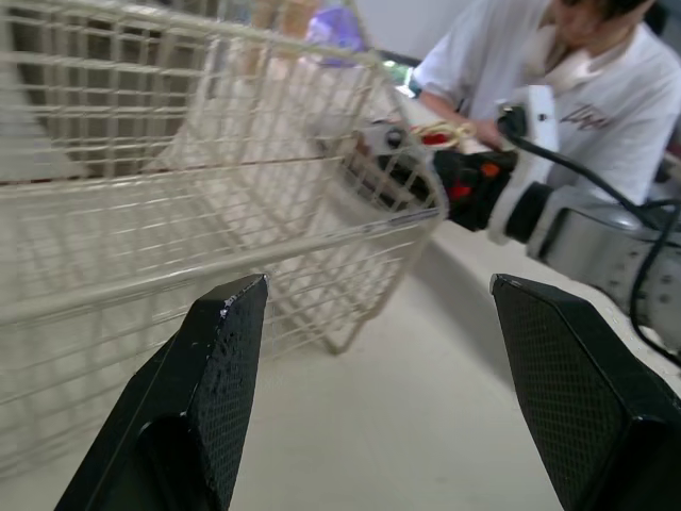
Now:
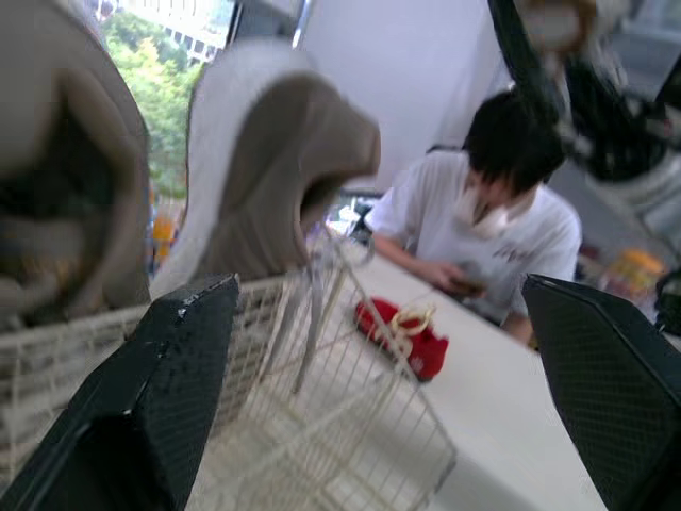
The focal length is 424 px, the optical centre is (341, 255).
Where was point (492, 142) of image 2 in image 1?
out of view
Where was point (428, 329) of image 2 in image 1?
[457, 148]
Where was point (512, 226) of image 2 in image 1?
[594, 78]
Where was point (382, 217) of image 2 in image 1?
[433, 70]
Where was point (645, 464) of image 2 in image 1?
on the gripper
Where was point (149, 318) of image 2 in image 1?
on the gripper
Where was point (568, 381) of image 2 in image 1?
on the gripper
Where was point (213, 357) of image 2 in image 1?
on the gripper
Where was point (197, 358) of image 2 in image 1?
on the gripper
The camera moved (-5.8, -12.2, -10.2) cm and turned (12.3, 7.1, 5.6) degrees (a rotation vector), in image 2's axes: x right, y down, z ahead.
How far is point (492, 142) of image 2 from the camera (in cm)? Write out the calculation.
Same point in image 1: out of view, so can't triangulate
Estimated depth ≈ 85.8 cm
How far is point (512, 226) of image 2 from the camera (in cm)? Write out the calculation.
Same point in image 1: (594, 78)
Lens distortion: small
Corrected for the turn = (594, 78) rotated by (-12.3, -7.1, -5.6) degrees = (502, 166)
Parallax in y = 166 − 226 = -60 px
Pixels from centre = 166 − 255 = -89 px
Depth = (focal length × move down − pixels from centre × move ahead) ÷ parallax = (424 × (-12.2) − (-89) × (-10.2)) ÷ (-60) = (-5172.8 − 907.8) ÷ (-60) = -6080.6 ÷ (-60) = 101.3 cm
